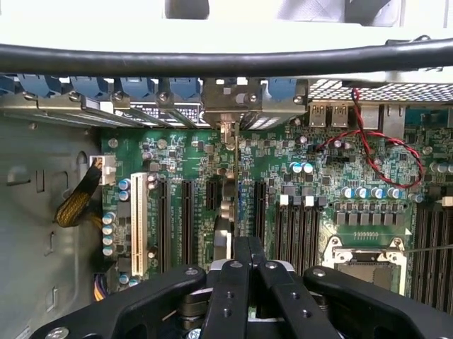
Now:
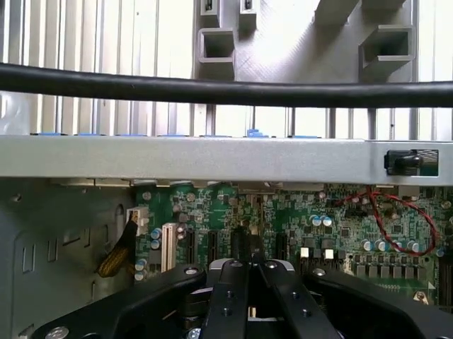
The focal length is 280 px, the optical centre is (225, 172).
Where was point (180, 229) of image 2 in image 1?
[150, 178]
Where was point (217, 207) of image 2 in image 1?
[191, 155]
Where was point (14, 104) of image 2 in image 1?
out of view
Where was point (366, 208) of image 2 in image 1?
[348, 154]
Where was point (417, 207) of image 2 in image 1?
[399, 154]
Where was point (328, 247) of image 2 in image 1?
[309, 194]
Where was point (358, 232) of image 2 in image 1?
[339, 179]
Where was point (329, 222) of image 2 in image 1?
[310, 168]
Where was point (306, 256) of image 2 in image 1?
[286, 203]
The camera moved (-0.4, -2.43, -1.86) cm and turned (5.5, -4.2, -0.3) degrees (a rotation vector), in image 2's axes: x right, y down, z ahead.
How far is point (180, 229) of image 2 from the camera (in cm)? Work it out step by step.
Match in image 1: (150, 178)
Lens distortion: small
With the camera's turn undone = (150, 178) rotated by (-5.5, 4.2, 0.3) degrees = (171, 204)
Shift in y = 204 − 229 = -25 px
Pixels from centre = 204 − 172 = 32 px
Depth = (focal length × move down − pixels from centre × move ahead) ÷ shift = (280 × (-2.43) − 32 × (-1.86)) ÷ (-25) = (-680.4 − (-59.52)) ÷ (-25) = -620.88 ÷ (-25) = 24.8 cm
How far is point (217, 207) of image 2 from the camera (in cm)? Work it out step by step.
Match in image 1: (191, 155)
Lens distortion: small
With the camera's turn undone = (191, 155) rotated by (-5.5, 4.2, 0.3) degrees = (212, 182)
Shift in y = 182 − 207 = -25 px
Pixels from centre = 182 − 172 = 10 px
Depth = (focal length × move down − pixels from centre × move ahead) ÷ shift = (280 × (-2.43) − 10 × (-1.86)) ÷ (-25) = (-680.4 − (-18.6)) ÷ (-25) = -661.8 ÷ (-25) = 26.5 cm
